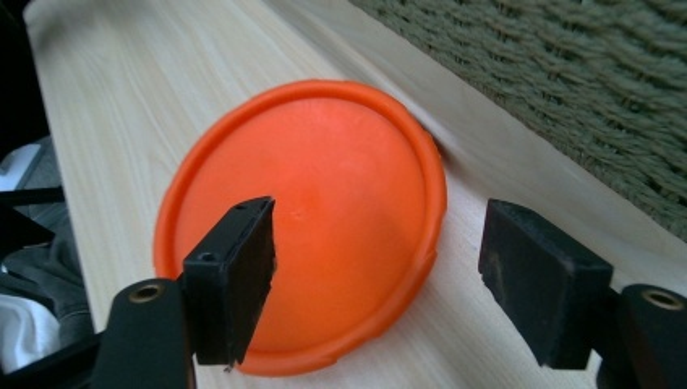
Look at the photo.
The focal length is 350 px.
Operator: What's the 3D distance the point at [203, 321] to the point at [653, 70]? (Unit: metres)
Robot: 0.138 m.
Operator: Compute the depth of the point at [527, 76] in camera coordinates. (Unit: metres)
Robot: 0.148 m.
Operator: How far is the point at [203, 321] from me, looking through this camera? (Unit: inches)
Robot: 2.7 in.
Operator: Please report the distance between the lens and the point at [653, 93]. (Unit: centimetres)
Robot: 10.7 cm.
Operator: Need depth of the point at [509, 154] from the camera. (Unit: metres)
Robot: 0.167 m.
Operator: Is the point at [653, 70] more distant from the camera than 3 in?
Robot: Yep.
